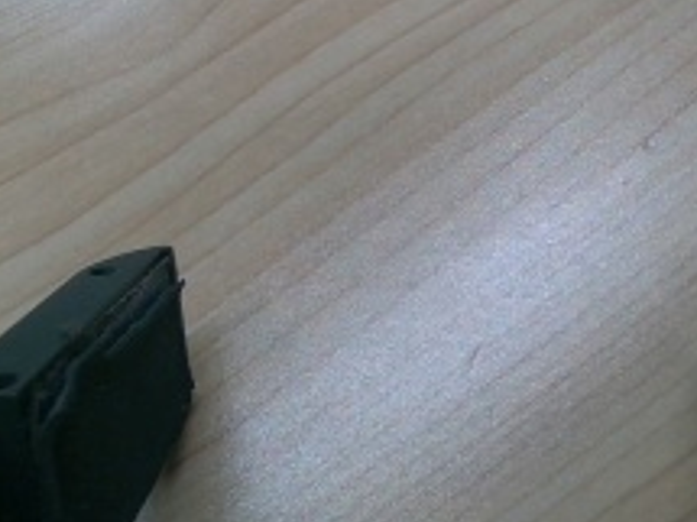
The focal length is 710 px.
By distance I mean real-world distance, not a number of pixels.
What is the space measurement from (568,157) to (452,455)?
0.182 feet

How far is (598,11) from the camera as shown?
0.440 ft

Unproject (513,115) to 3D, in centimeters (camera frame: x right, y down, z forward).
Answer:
(2.9, -2.6, 12.4)

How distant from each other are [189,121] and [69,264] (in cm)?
3.2

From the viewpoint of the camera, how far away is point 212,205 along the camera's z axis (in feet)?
0.390

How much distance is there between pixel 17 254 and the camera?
4.61 inches

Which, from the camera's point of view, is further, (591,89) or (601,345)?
(591,89)

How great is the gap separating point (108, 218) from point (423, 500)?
2.66 inches

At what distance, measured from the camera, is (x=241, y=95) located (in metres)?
0.129

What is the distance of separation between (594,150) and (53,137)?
0.306 feet

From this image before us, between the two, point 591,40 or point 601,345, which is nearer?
point 601,345

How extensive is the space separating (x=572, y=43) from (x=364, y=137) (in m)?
0.044

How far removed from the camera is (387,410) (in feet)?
0.330

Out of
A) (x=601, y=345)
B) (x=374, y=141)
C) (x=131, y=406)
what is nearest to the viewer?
(x=131, y=406)

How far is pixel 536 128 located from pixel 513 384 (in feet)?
0.155

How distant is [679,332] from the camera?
103mm

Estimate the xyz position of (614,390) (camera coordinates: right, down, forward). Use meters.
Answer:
(0.039, 0.019, 0.099)

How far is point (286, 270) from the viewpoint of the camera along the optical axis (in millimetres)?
112

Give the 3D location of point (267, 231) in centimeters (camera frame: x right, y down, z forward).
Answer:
(-1.3, -0.5, 11.6)

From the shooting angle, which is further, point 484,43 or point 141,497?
point 484,43

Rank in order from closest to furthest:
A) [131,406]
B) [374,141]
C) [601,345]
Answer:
[131,406], [601,345], [374,141]

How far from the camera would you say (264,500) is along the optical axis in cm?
9.6

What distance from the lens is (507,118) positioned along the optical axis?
123 mm
